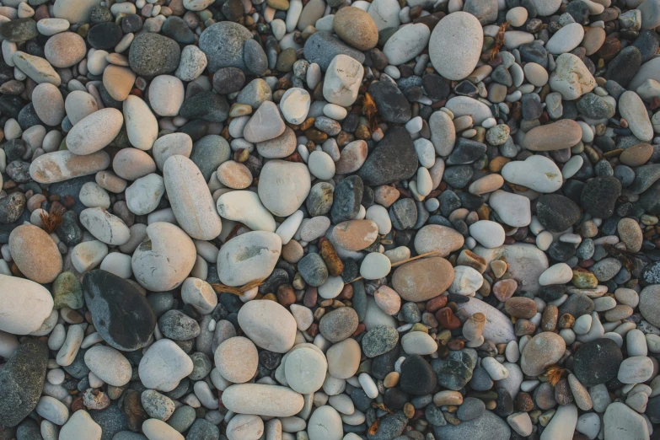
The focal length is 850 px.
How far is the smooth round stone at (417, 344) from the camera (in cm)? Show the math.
Edge pixels: (401, 343), (437, 344)
Real size: about 2.8 cm
Apparent size = sqrt((437 - 401)^2 + (344 - 343)^2) = 36 px
Depth = focal length * real size / apparent size = 850 * 2.8 / 36 = 66.1 cm
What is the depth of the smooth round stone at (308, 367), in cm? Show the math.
Edge pixels: (305, 346), (305, 394)
Real size: about 3.6 cm
Apparent size = 394 - 346 = 48 px
Depth = focal length * real size / apparent size = 850 * 3.6 / 48 = 63.8 cm
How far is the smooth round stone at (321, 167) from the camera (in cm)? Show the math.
Edge pixels: (321, 150), (321, 180)
Real size: about 2.3 cm
Apparent size = 180 - 150 = 30 px
Depth = focal length * real size / apparent size = 850 * 2.3 / 30 = 65.2 cm
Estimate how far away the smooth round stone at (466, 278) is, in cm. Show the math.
Edge pixels: (452, 280), (484, 280)
Real size: about 2.4 cm
Apparent size = 484 - 452 = 32 px
Depth = focal length * real size / apparent size = 850 * 2.4 / 32 = 63.8 cm
